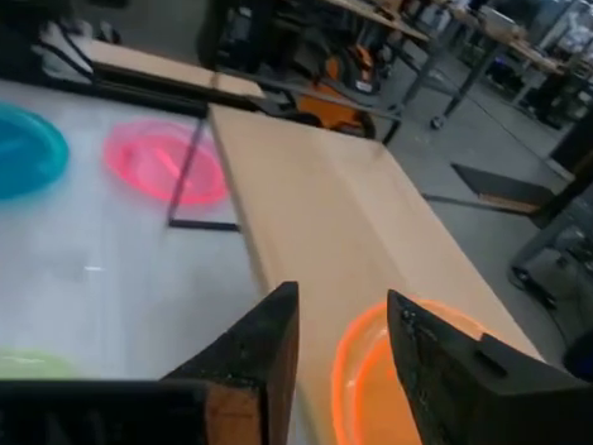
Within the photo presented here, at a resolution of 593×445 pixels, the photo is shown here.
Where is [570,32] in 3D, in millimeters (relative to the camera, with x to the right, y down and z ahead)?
(3185, -2209, 4729)

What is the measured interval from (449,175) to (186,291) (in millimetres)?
3023

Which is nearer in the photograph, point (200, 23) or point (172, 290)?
point (172, 290)

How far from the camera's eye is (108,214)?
0.404 m

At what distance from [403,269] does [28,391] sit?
10.52 inches

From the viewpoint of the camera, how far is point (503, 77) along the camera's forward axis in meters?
5.385

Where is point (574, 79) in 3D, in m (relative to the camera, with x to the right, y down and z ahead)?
(3.345, -1.725, 4.895)

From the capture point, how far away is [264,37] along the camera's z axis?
266.8 cm

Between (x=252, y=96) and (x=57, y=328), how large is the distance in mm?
503

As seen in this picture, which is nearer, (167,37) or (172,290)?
(172,290)

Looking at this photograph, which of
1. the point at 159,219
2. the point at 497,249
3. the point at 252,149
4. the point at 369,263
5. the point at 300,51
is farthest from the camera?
the point at 300,51

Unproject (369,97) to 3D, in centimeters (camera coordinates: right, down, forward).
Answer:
(40.8, -69.3, 228.6)

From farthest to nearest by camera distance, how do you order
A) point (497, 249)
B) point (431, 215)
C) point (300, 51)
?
1. point (300, 51)
2. point (497, 249)
3. point (431, 215)

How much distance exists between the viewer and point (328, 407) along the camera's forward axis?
0.185 meters

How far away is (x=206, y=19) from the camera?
273.0 cm

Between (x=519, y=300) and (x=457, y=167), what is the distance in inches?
53.29

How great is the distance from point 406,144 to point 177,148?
285.3 centimetres

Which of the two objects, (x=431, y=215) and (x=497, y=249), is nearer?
(x=431, y=215)

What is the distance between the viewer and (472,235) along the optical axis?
2.552m

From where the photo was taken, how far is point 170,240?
0.412 metres

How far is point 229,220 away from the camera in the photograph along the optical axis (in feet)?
1.533

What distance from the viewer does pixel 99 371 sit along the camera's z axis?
0.971 ft

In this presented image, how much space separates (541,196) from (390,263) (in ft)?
13.024
